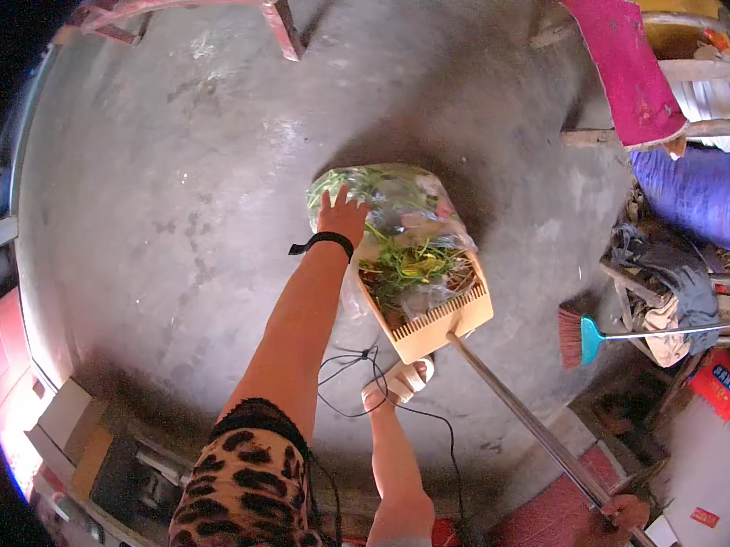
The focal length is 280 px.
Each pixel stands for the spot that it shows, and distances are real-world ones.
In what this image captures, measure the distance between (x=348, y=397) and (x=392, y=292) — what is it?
479mm

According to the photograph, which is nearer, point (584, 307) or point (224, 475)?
point (224, 475)

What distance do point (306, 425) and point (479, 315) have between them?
0.490 meters

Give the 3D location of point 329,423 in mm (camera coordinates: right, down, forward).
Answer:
(-155, 582, 987)

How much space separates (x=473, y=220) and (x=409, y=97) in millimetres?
376

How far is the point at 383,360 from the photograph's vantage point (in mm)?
791

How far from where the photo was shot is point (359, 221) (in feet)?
1.588

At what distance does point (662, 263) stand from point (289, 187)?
1.137 m

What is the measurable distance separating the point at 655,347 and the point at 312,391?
1061 millimetres

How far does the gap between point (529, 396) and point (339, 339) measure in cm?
75.8

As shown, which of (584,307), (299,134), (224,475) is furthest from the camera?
(584,307)

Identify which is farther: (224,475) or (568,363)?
(568,363)

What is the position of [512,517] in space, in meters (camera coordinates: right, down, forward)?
(0.798, 1.419, 0.979)

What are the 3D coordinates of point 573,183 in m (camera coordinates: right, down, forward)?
(0.610, -0.284, 0.639)

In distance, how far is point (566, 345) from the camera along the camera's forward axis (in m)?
0.817

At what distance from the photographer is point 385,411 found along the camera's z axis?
71.2 cm

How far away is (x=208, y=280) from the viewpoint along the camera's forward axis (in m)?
0.770

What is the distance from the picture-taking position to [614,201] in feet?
2.143

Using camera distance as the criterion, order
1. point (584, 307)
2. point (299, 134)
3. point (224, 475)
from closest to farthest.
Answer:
point (224, 475) < point (299, 134) < point (584, 307)

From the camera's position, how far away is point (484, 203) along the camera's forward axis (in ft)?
2.305

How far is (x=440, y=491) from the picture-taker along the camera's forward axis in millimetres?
1057

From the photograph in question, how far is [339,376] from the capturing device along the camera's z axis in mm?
887

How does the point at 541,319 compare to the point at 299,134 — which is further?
the point at 541,319
